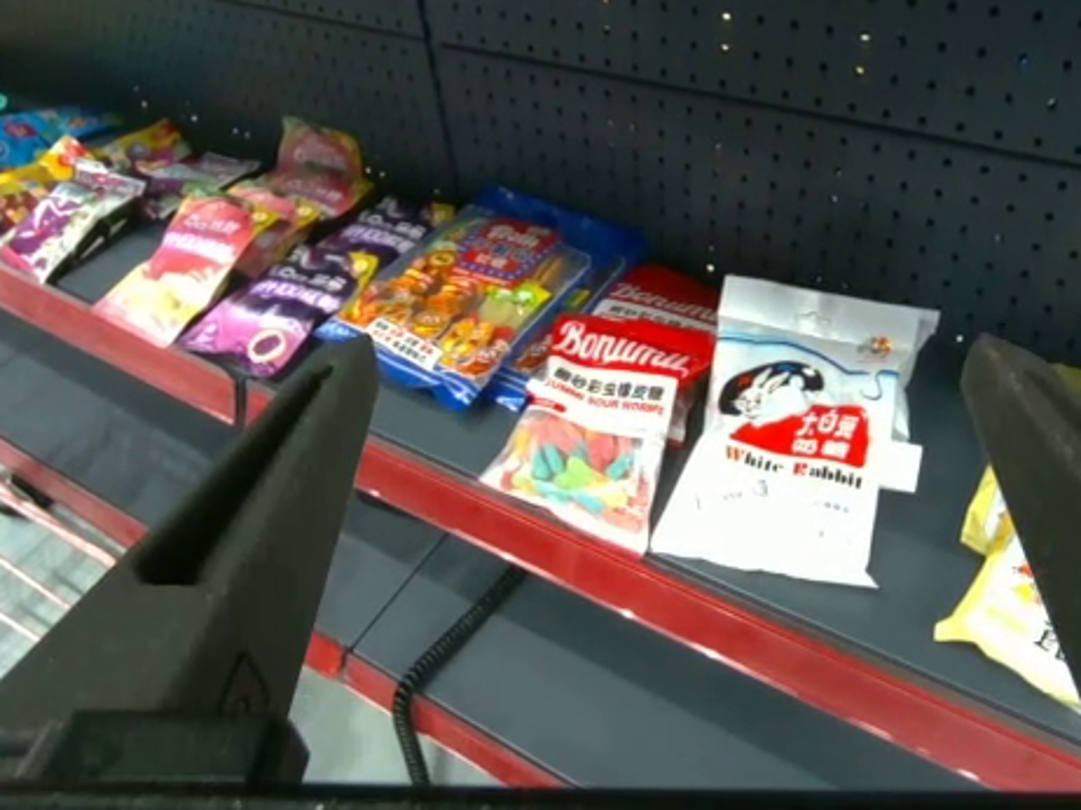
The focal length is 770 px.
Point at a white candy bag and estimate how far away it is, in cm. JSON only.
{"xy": [801, 450], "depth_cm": 50.0}
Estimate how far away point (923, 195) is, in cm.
55.5
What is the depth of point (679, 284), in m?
0.676
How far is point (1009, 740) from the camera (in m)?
0.419
